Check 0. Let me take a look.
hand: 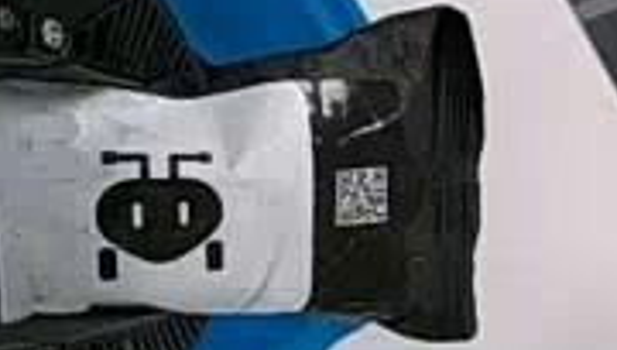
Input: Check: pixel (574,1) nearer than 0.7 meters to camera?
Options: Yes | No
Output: No
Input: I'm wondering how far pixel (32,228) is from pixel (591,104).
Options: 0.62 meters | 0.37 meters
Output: 0.37 meters
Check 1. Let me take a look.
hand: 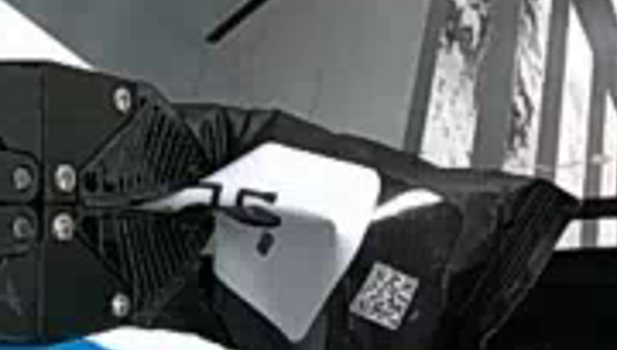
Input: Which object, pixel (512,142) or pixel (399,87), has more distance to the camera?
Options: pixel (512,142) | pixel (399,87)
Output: pixel (512,142)
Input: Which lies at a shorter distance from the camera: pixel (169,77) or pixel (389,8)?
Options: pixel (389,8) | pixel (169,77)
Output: pixel (169,77)
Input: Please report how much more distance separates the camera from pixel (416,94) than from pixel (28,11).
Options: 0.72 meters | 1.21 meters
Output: 1.21 meters
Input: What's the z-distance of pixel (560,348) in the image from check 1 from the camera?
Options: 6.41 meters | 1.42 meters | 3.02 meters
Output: 1.42 meters
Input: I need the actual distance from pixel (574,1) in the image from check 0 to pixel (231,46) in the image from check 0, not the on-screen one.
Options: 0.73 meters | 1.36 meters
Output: 1.36 meters
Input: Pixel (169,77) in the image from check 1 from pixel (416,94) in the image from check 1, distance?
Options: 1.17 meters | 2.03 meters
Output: 1.17 meters
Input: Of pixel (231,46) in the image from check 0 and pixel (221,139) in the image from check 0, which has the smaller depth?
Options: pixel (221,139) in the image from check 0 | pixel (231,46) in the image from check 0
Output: pixel (221,139) in the image from check 0
